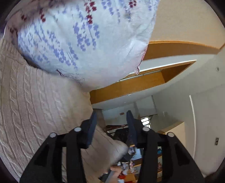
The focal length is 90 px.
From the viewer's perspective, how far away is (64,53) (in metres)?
0.165

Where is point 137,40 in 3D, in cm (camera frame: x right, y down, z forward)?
(7.5, -15.6, 21.6)

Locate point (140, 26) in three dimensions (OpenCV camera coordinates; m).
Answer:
(0.077, -0.177, 0.170)

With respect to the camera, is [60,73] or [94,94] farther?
[94,94]

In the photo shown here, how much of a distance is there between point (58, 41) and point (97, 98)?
6.267 ft

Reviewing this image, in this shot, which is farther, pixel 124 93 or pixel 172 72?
pixel 124 93

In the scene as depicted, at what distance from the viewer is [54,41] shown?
129mm

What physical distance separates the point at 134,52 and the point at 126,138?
31.5cm

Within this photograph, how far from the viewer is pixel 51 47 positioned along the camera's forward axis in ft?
0.443

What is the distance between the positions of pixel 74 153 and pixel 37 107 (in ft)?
0.576

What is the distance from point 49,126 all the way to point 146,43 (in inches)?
15.20

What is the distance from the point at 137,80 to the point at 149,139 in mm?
1966

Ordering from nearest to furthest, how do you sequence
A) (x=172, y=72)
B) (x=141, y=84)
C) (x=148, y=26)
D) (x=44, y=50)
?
(x=44, y=50) → (x=148, y=26) → (x=172, y=72) → (x=141, y=84)

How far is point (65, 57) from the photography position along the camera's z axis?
0.583 ft

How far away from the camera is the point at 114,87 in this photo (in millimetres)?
1971

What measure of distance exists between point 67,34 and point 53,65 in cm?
9.6

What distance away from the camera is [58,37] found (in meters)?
0.122

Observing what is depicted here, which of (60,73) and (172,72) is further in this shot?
(172,72)

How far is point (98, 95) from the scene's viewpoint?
2.013m

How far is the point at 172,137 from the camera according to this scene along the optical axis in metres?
0.063

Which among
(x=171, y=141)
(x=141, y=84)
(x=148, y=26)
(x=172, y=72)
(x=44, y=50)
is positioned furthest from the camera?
(x=141, y=84)

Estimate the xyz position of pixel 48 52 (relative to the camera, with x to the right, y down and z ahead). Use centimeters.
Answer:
(-14.2, -9.3, 14.2)

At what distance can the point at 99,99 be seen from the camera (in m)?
2.013
